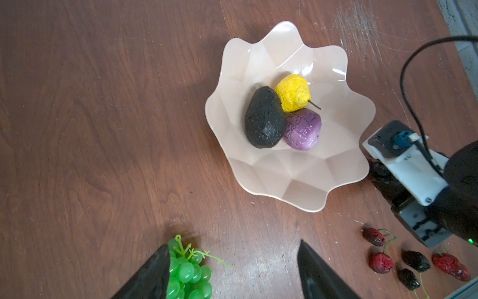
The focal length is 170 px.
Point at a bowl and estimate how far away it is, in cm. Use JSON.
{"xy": [258, 181], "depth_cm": 22.3}
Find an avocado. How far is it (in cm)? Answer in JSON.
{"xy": [264, 119], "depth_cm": 22.8}
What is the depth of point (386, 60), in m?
0.374
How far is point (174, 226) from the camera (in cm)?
24.1
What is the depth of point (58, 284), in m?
0.207
